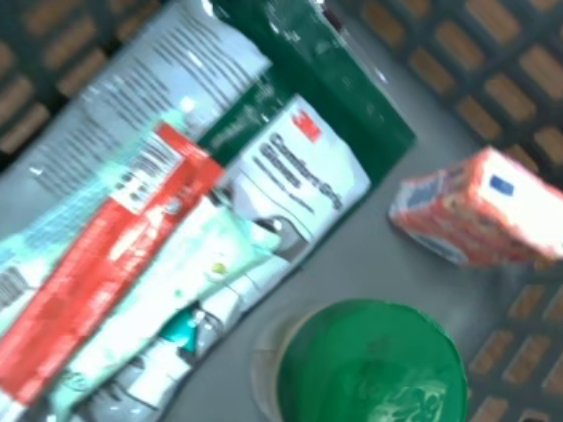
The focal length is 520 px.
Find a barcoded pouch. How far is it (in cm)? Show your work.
Pixel: (173, 175)
Opposite edges: (46, 282), (98, 325)
Span in pixels = sqrt((98 - 46)^2 + (325 - 282)^2) = 67 px
Physical span: about 2.6 cm
Depth = focal length * physical span / span in pixels = 520 * 2.6 / 67 = 20.2 cm
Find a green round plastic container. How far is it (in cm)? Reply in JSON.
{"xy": [371, 376], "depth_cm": 16.0}
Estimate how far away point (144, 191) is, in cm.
21.3
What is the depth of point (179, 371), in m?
0.23
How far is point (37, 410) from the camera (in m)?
0.22
